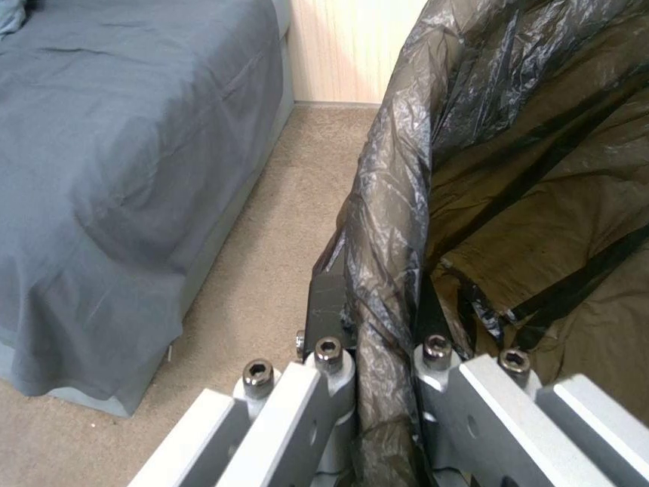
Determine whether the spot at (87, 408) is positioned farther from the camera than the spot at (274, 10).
no
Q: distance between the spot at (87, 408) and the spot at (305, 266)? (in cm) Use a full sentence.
Going straight from the spot at (87, 408) to the spot at (305, 266) covers 40.9 cm.
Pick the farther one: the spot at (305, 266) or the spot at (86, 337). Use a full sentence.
Measured from the camera, the farther of the spot at (305, 266) and the spot at (86, 337) is the spot at (305, 266).
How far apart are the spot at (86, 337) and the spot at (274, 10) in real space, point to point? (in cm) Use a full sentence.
Between the spot at (86, 337) and the spot at (274, 10), the distance is 64.9 cm.
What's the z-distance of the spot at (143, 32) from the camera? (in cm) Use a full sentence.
The spot at (143, 32) lies at roughly 70.1 cm from the camera.
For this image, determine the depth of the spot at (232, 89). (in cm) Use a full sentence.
Along the camera's viewing axis, the spot at (232, 89) is 67.5 cm out.
